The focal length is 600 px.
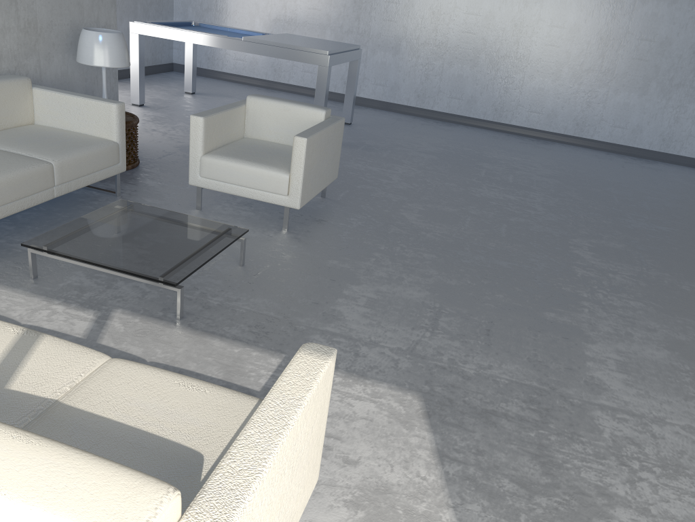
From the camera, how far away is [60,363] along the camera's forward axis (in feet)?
5.41

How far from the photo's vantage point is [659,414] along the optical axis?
246cm

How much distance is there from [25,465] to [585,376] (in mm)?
2306

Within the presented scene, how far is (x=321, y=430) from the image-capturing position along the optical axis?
1.54 m

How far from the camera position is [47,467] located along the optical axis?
0.96 meters

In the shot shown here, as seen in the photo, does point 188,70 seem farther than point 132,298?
Yes

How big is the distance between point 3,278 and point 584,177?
519cm

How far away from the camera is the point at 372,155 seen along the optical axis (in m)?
5.69

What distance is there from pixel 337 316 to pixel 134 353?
3.05ft

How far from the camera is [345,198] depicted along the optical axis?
4433 millimetres

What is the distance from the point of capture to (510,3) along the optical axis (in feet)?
23.3

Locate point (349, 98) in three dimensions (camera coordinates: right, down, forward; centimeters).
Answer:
(2, -181, 672)

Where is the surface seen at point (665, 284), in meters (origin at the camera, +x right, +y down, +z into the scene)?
(1.98, 0.15, 3.74)

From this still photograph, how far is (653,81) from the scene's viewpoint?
6994 millimetres

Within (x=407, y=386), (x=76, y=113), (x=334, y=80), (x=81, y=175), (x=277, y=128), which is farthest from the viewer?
(x=334, y=80)

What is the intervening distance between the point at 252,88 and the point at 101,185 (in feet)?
14.9

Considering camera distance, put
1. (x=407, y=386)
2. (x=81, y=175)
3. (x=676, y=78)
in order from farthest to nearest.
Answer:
(x=676, y=78) > (x=81, y=175) > (x=407, y=386)

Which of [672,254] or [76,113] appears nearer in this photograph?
[76,113]

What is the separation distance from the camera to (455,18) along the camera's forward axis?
7335 millimetres

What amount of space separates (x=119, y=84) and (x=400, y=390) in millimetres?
6229

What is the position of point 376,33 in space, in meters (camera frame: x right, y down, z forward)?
(0.37, -2.89, 7.65)

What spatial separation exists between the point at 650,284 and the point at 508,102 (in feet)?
14.3
